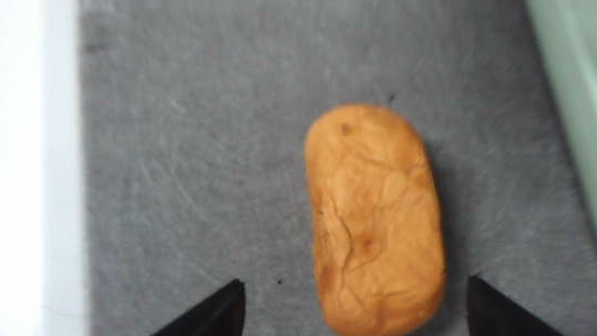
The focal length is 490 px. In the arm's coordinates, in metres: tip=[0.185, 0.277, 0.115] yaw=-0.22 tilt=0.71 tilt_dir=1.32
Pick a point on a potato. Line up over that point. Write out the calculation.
Potato: at (375, 225)
Where the gripper would land: (352, 309)
Error right in the image ≈ 0.008 m
Error up in the image ≈ 0.028 m
Image right, in the arm's axes = (cos(yaw), sin(yaw)) = (cos(-0.22), sin(-0.22)) = (0.976, -0.218)
Image up, in the arm's axes = (-sin(yaw), cos(yaw)) = (0.218, 0.976)
Move = error right × image right + error up × image up = 0.008 × (0.976, -0.218) + 0.028 × (0.218, 0.976) = (0.014, 0.026) m
Goal = tip + move = (0.185, 0.277) + (0.014, 0.026) = (0.199, 0.303) m
Length of the move = √(0.014² + 0.026²) = 0.030 m
Lined up before the move (within 0.02 m)? 0.030 ≥ 0.02, so no
